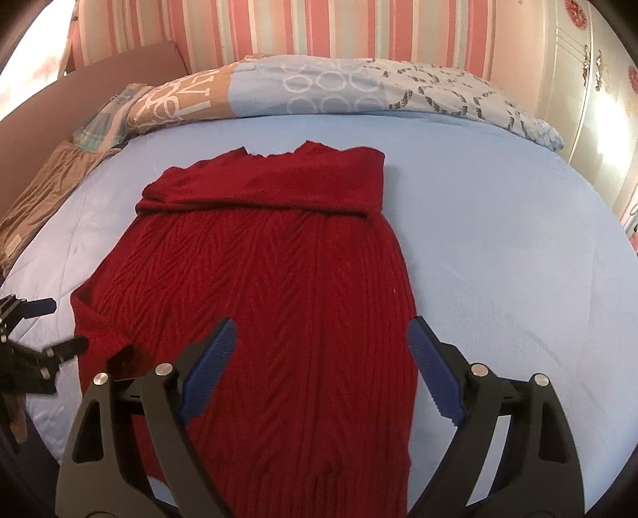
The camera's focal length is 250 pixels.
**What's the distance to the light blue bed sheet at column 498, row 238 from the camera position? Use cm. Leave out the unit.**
28.7

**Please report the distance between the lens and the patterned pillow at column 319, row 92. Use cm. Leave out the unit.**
62.6

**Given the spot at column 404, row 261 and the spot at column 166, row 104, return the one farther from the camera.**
spot at column 166, row 104

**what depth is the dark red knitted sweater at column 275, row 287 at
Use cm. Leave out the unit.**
24.1

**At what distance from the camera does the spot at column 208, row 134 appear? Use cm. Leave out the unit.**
62.8

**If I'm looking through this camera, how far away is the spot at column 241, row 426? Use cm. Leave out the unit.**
14.7

